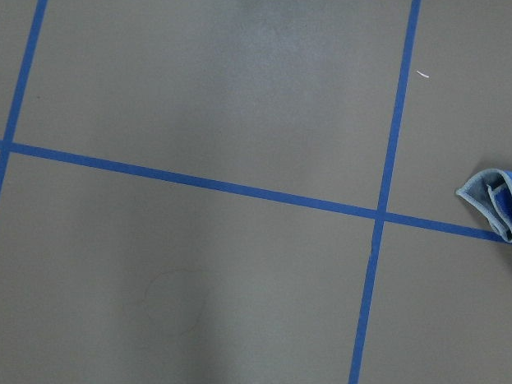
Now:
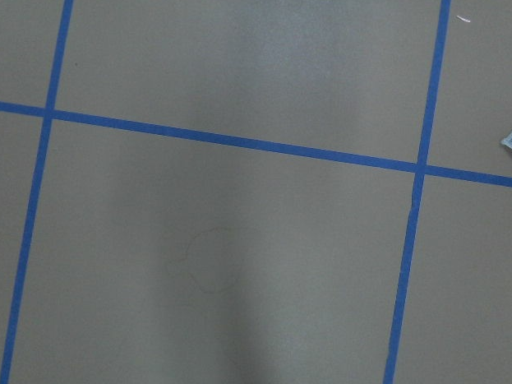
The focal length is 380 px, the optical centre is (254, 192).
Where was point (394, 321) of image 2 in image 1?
[352, 366]
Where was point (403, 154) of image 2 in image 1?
[363, 201]
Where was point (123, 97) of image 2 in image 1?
[86, 133]
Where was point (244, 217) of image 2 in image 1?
[206, 259]
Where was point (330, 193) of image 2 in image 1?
[293, 237]
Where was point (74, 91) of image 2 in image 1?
[35, 125]
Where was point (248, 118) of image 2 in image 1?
[214, 160]
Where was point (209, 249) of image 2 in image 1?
[169, 291]
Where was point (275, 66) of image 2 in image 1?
[242, 109]
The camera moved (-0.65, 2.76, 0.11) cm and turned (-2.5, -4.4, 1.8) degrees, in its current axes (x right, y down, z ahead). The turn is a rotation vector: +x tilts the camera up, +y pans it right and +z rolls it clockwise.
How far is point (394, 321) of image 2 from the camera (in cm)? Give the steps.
Match in image 1: (352, 366)
Lens distortion: small
Without the rotation = (352, 366) rotated by (2.5, 4.4, -1.8) degrees = (387, 347)
Shift in y = 347 − 321 = 26 px
Pixels from centre = 347 − 192 = 155 px
Depth = (focal length × move down − pixels from centre × move ahead) / shift = (380 × 2.76 − 155 × 0.11) / 26 = (1048.8 − 17.05) / 26 = 1031.75 / 26 = 39.7 cm
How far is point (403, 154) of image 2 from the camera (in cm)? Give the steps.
Match in image 1: (363, 201)
Lens distortion: small
Without the rotation = (363, 201) rotated by (2.5, 4.4, -1.8) degrees = (395, 180)
Shift in y = 180 − 154 = 26 px
Pixels from centre = 180 − 192 = -12 px
Depth = (focal length × move down − pixels from centre × move ahead) / shift = (380 × 2.76 − (-12) × 0.11) / 26 = (1048.8 − (-1.32)) / 26 = 1050.12 / 26 = 40.4 cm
